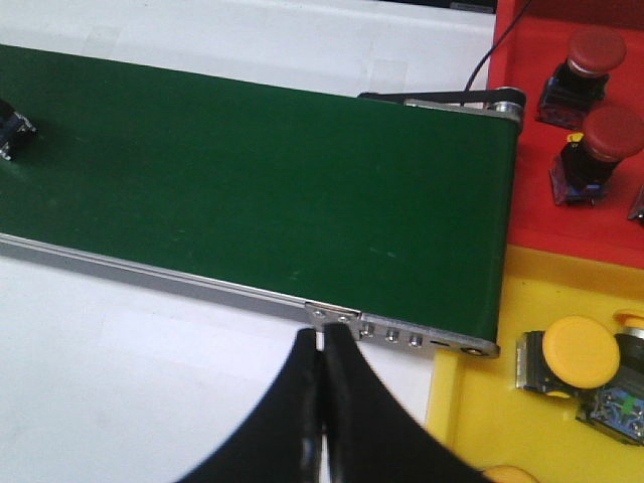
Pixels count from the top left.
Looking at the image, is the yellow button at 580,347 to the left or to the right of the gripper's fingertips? Right
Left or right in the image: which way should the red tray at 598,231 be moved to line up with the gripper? Left
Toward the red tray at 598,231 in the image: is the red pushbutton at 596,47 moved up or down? Down
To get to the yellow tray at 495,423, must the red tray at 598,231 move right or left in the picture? Left
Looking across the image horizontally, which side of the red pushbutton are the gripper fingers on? Left
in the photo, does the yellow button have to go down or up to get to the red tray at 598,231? Up
